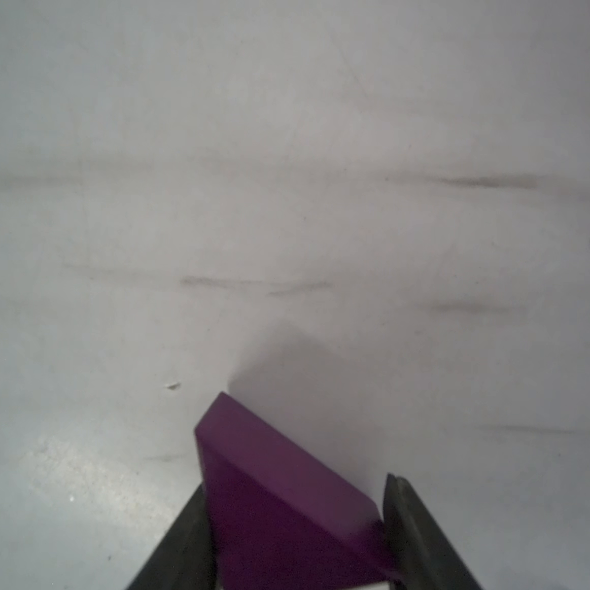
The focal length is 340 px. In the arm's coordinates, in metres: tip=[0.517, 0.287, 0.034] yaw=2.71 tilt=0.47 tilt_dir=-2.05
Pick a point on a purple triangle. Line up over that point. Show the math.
Purple triangle: pixel (277, 506)
Going straight down, the gripper lands at: (311, 499)
Offset right in the image ~ -0.008 m
Offset up in the image ~ 0.008 m (as if seen from straight overhead; perspective puts the point's pixel below the landing spot)
Image right, in the arm's axes = (cos(yaw), sin(yaw)) = (cos(2.71), sin(2.71)) = (-0.908, 0.418)
Image up, in the arm's axes = (-sin(yaw), cos(yaw)) = (-0.418, -0.908)
Move = offset right * image right + offset up * image up = -0.008 * (-0.908, 0.418) + 0.008 * (-0.418, -0.908) = (0.004, -0.011) m
Goal = tip + move = (0.517, 0.287) + (0.004, -0.011) = (0.521, 0.276) m
Distance to move = sqrt(0.004**2 + (-0.011)**2) = 0.012 m
Lined up before moving (within 0.02 m)? 0.012 < 0.02, so yes
